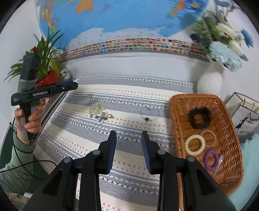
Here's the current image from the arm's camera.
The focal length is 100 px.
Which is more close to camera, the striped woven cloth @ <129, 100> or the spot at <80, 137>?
spot at <80, 137>
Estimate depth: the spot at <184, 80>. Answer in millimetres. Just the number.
366
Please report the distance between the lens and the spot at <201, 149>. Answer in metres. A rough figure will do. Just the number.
0.17
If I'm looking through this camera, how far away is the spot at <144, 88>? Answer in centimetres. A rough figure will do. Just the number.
38
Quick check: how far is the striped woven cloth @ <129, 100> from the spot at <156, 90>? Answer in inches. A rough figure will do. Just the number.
4
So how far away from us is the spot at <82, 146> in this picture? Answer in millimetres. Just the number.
261
